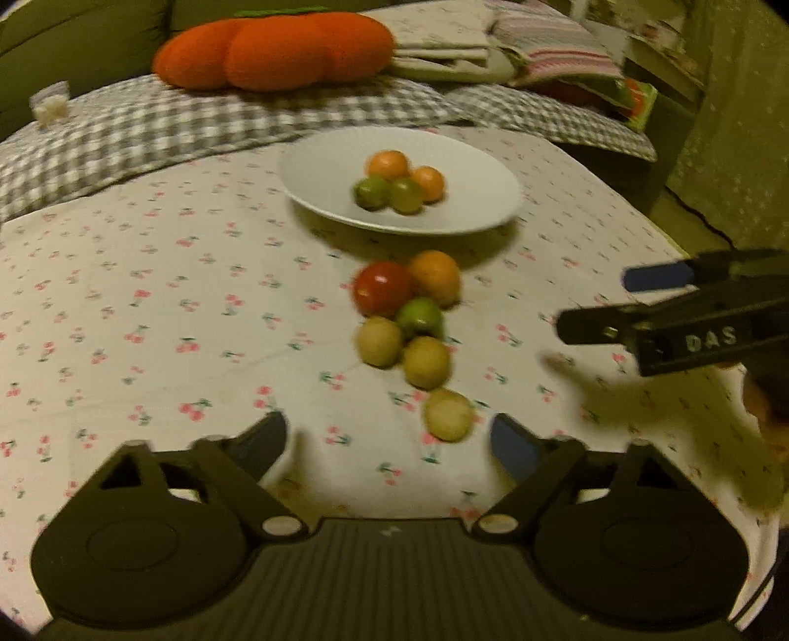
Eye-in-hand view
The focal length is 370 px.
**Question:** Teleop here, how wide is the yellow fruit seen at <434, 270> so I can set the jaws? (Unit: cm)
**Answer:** Maybe 3.0 centimeters.

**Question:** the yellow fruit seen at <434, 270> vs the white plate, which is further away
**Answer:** the white plate

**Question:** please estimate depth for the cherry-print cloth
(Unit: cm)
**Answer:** About 21.7 centimeters from the camera.

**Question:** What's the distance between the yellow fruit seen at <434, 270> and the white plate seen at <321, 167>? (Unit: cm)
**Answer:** About 16.7 centimeters apart.

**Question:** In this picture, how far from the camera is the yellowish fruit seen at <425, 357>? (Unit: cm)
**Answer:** Looks like 18.8 centimeters.

